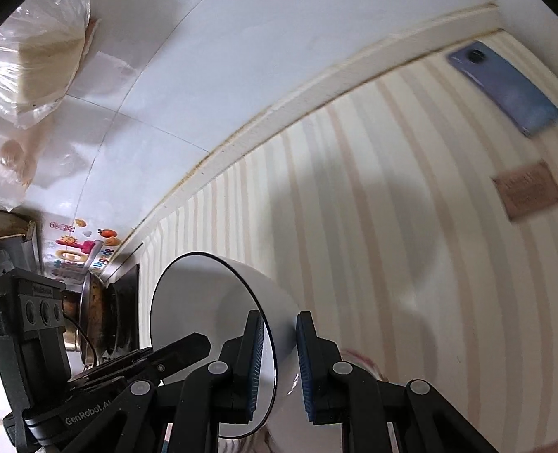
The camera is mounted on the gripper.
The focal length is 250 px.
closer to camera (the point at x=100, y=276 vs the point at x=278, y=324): the point at x=278, y=324
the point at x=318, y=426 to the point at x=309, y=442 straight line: 3.0 centimeters
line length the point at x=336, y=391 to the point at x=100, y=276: 120.5 centimeters
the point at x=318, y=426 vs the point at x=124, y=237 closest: the point at x=318, y=426
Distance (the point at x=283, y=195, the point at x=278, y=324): 25.6 centimeters
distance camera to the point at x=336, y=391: 6.6 centimeters
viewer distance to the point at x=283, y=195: 34.7 centimeters
